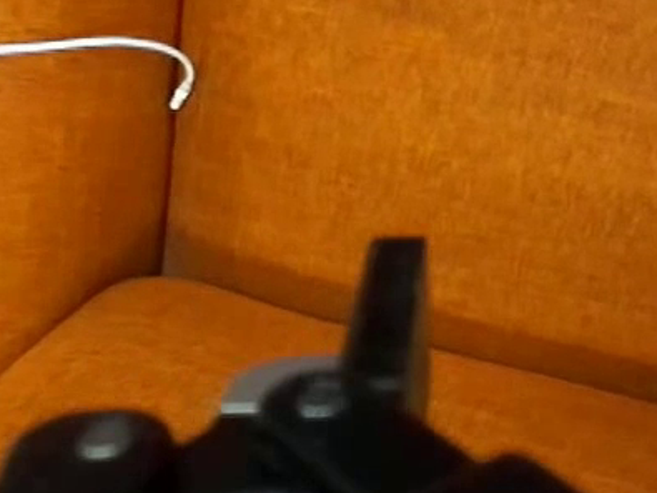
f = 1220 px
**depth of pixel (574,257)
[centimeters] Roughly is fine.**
71 cm

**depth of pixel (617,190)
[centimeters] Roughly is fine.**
69 cm

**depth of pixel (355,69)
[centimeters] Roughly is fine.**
73 cm

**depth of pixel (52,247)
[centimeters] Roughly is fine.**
74 cm

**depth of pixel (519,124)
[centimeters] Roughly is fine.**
70 cm

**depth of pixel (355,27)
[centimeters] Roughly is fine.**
72 cm

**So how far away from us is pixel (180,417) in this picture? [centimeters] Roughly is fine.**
65 cm

